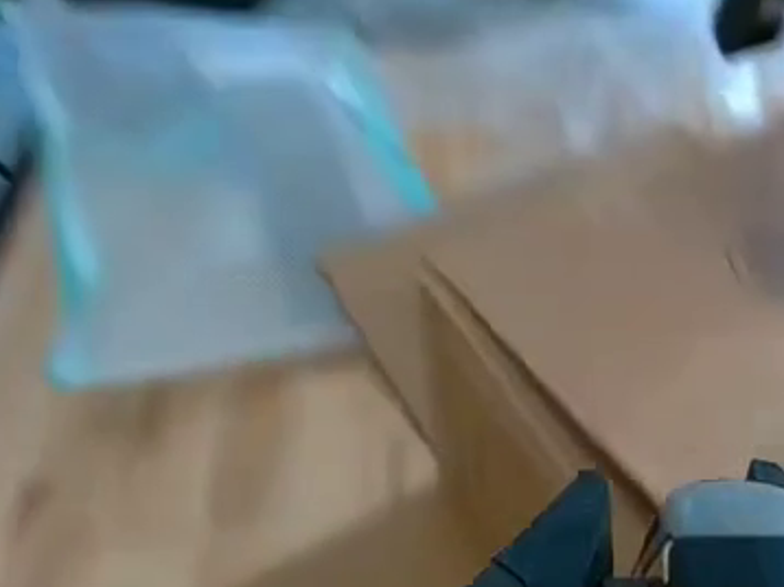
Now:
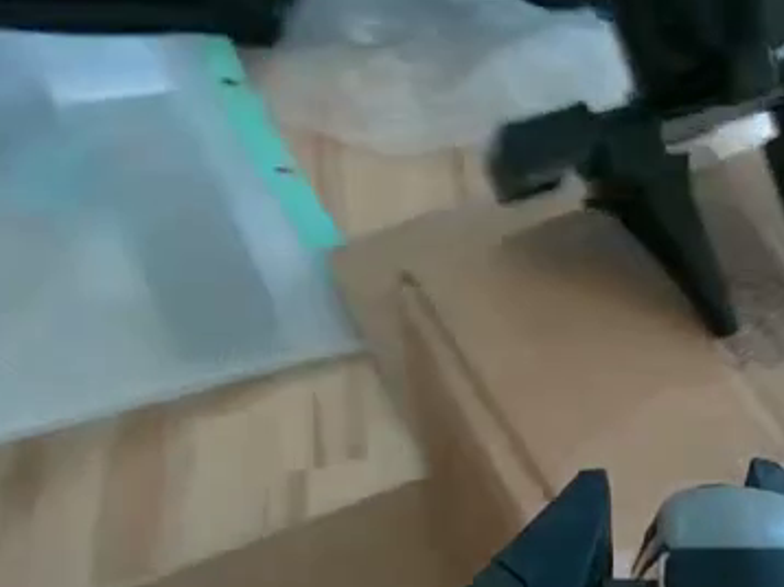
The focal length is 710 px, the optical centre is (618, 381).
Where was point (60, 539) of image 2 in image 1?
[178, 475]
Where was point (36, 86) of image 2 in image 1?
[184, 66]
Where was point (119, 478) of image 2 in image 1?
[234, 424]
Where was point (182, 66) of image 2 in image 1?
[314, 53]
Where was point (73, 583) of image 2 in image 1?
[188, 516]
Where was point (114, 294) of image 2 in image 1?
[240, 254]
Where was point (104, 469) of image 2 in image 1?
[220, 414]
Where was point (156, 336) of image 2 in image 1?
[274, 295]
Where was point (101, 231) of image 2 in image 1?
[231, 196]
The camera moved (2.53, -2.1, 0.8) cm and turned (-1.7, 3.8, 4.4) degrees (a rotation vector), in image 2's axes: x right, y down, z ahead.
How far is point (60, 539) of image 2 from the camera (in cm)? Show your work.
In image 1: (178, 475)
Lens distortion: too large to triangulate
Estimated depth ~ 34.3 cm
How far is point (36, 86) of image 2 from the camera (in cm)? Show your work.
In image 1: (184, 66)
Lens distortion: too large to triangulate
Estimated depth ~ 45.5 cm
